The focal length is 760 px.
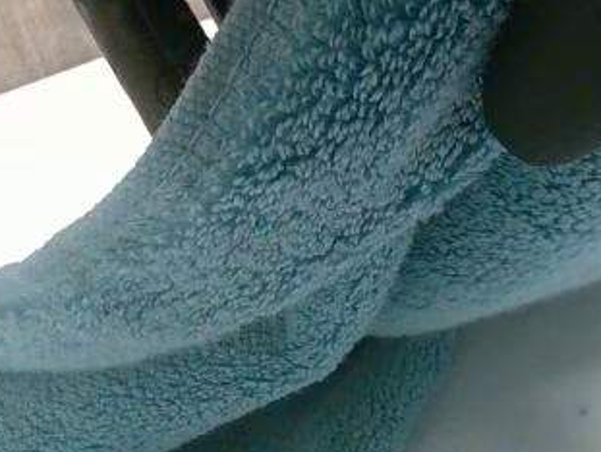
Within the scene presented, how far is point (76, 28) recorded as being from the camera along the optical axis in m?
0.783

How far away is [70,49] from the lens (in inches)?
30.97

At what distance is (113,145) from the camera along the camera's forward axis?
1.892 ft

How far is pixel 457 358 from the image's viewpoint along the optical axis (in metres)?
0.286

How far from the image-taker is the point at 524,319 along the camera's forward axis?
0.293 metres

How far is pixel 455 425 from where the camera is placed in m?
0.263
